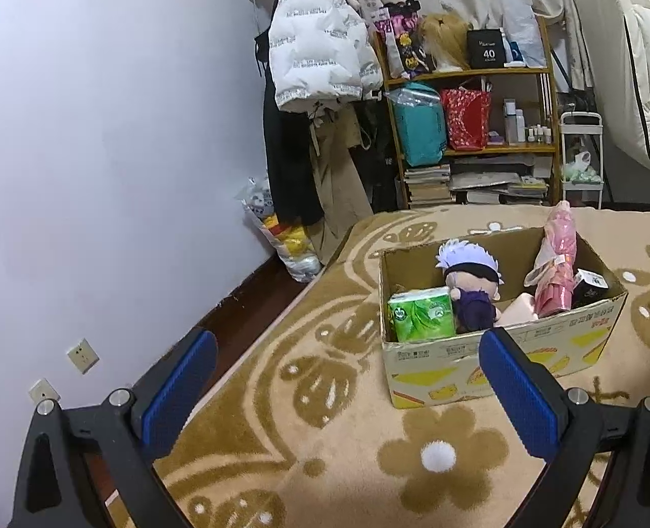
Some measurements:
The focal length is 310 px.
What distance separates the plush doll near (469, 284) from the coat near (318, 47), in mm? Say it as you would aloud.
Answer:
eight hundred ninety-two millimetres
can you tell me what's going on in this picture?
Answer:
a gripper with two blue pads is over a bed with a brown flowery blanket, where an open box holds a doll, a green packet and a few other things, with hanging clothes and a cluttered shelf behind.
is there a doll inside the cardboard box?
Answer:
yes, there is
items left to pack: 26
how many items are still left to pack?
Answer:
26 items
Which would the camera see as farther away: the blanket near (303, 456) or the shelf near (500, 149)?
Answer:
the shelf
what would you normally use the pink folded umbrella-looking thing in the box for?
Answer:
it's normally used to keep the rain or sun off you.
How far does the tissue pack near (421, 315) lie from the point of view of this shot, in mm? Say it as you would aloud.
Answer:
two hundred fifty-three millimetres
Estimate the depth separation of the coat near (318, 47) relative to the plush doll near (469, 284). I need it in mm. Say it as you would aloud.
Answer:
five hundred twenty-one millimetres
